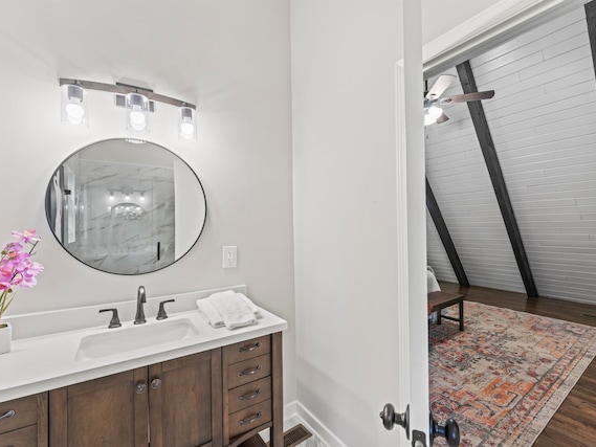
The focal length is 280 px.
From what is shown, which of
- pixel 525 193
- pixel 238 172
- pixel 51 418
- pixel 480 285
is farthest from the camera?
pixel 480 285

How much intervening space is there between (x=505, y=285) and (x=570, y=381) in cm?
295

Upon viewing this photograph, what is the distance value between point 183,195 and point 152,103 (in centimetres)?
51

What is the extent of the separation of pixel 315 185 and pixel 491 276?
4739mm

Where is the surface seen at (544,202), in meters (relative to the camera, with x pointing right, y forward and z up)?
(3.12, 3.48, 0.26)

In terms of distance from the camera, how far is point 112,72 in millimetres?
1438

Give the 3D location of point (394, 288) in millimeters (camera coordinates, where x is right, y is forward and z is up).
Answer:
(447, 1286, -301)

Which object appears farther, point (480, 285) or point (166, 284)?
point (480, 285)

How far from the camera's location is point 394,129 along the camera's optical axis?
128 cm

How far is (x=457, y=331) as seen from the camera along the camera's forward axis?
11.3 ft

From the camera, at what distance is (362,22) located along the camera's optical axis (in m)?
1.46

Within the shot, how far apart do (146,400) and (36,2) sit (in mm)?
1779

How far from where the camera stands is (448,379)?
96.8 inches

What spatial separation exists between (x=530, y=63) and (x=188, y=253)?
3.46 meters

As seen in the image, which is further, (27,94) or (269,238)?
(269,238)

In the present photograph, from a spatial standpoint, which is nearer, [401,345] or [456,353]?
[401,345]

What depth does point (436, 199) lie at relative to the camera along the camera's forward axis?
13.9 ft

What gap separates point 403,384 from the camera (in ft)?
3.95

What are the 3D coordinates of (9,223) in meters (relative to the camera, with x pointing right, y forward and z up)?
(-1.22, 1.22, 0.00)

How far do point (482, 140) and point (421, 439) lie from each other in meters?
3.73

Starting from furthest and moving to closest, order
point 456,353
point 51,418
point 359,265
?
point 456,353, point 359,265, point 51,418

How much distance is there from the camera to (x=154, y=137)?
1.54 m

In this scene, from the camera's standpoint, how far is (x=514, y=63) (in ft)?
8.89
